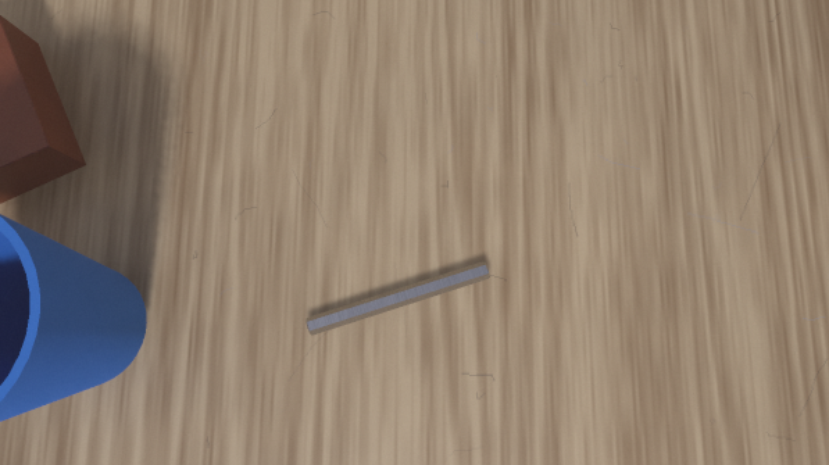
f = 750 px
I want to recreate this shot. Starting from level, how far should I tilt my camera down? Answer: approx. 82°
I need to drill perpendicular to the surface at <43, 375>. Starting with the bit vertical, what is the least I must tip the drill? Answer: approx. 84°
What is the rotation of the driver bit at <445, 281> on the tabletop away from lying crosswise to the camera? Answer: approx. 17°
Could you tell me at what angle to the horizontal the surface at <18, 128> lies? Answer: approx. 0°
